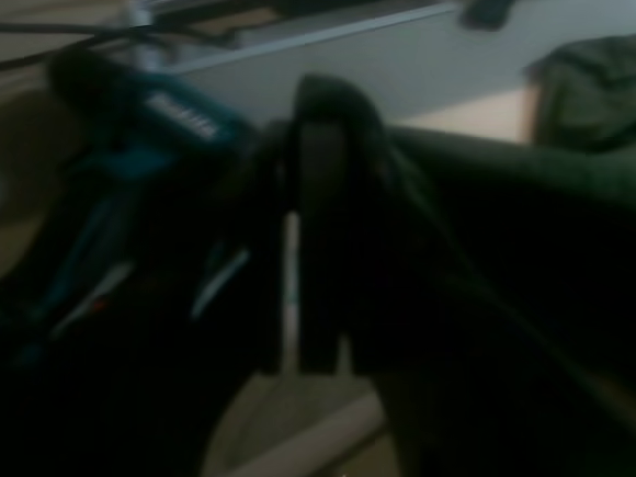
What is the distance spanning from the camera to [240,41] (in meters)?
0.42

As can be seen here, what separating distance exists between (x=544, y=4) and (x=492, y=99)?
10.0cm

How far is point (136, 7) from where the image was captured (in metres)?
0.43

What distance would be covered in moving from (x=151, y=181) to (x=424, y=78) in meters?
0.19

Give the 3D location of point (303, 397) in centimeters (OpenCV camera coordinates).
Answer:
(-0.7, 7.8, 30.2)

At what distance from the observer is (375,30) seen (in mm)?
417

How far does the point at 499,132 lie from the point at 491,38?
81mm

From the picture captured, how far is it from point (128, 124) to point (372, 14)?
0.20m

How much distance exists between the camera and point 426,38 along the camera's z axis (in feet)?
1.34

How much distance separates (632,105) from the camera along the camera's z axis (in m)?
0.37

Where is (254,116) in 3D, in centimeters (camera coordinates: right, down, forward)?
(-4.1, -8.1, 38.8)

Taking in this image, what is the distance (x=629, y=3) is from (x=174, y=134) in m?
0.33

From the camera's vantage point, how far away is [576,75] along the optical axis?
38.3 centimetres

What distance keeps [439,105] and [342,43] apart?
86 mm

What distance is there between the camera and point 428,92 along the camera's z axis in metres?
0.39

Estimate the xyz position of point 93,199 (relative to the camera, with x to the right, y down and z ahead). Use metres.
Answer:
(-0.116, -0.021, 0.308)

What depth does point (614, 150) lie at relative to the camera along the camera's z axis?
0.36 meters

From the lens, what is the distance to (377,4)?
42.9cm
